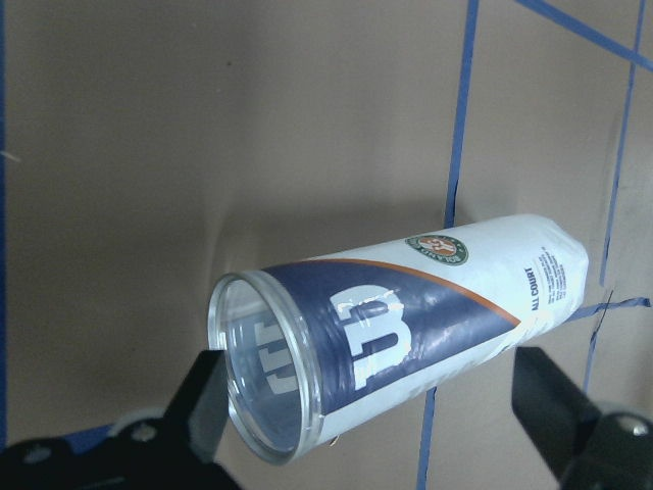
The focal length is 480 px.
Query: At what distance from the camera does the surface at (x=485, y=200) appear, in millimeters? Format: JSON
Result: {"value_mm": 328}
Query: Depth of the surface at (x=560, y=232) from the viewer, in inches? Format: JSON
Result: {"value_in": 11.0}
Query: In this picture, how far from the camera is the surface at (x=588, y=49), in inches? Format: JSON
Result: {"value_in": 15.0}
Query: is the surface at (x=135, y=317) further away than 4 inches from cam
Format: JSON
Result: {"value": true}
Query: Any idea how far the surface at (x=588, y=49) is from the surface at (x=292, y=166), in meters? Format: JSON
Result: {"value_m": 0.295}
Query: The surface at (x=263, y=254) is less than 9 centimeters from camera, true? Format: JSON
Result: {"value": false}
